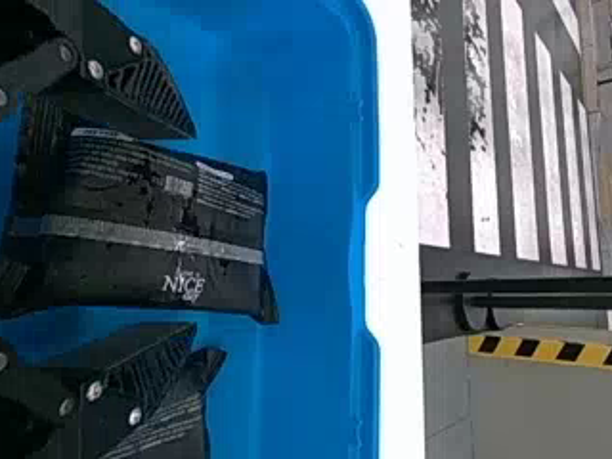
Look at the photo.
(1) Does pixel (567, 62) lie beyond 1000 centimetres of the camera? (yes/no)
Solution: no
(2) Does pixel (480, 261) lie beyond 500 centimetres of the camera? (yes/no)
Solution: no
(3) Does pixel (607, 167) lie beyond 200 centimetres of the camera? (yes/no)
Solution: yes
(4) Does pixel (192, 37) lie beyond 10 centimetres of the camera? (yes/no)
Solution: yes
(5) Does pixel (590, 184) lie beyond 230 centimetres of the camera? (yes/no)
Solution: yes
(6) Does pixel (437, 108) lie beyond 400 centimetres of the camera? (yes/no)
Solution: no
